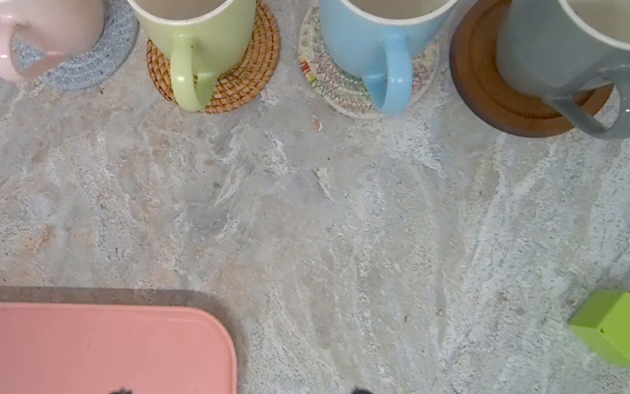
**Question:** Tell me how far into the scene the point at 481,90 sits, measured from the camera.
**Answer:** Its depth is about 36.1 centimeters.

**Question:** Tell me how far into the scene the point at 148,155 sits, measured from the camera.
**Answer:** Its depth is about 35.2 centimeters.

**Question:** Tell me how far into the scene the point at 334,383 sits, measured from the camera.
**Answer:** Its depth is about 33.9 centimeters.

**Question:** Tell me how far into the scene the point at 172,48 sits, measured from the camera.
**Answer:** Its depth is about 27.4 centimeters.

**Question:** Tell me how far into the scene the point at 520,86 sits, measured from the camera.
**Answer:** Its depth is about 35.0 centimeters.

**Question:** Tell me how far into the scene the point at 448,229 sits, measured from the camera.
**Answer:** Its depth is about 35.8 centimeters.

